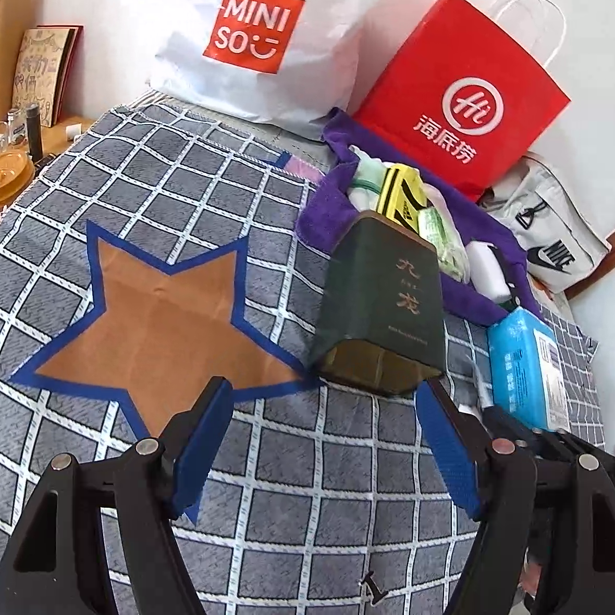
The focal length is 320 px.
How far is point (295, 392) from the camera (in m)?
0.20
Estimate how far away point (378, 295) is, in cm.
19.8
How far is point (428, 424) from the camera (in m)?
0.10
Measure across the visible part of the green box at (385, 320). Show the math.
Real size ≈ 13.2 cm
Edge pixels: (368, 392), (408, 229)
Apparent size = √((408 - 368)² + (392 - 229)²) = 168 px
